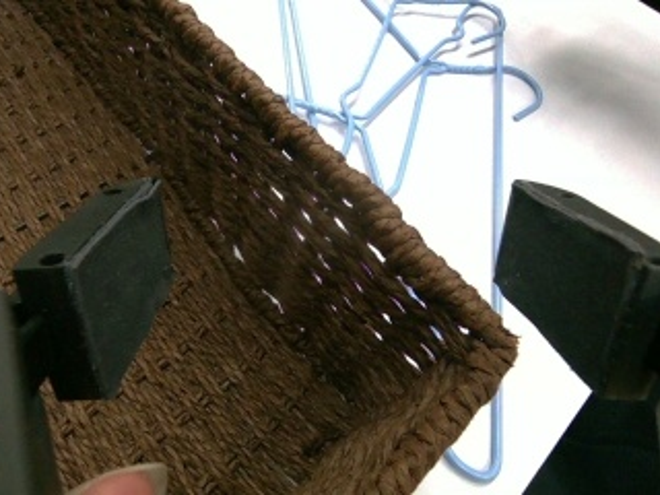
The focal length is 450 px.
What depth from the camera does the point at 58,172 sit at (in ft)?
0.78

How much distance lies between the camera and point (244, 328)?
218 millimetres

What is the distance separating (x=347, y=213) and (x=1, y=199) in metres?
0.20

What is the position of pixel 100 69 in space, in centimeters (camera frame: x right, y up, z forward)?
(-13.1, 10.2, 24.8)

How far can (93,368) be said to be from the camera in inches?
2.88

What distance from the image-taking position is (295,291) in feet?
0.63

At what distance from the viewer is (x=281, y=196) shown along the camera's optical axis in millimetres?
158

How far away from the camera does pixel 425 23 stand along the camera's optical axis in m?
0.39

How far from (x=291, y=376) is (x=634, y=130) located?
0.35 m

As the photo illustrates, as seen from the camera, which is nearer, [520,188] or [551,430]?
[520,188]

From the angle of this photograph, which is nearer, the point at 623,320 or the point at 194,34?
the point at 623,320

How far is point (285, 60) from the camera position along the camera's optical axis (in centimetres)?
32.9

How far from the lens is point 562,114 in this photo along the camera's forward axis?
1.213 ft

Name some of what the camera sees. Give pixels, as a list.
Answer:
- hangers [407,133]

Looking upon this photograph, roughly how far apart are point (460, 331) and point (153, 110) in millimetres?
179

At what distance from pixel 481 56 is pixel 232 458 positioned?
14.33 inches

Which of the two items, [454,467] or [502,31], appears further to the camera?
[502,31]

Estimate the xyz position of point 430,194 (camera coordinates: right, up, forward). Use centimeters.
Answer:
(6.5, 3.4, 29.4)
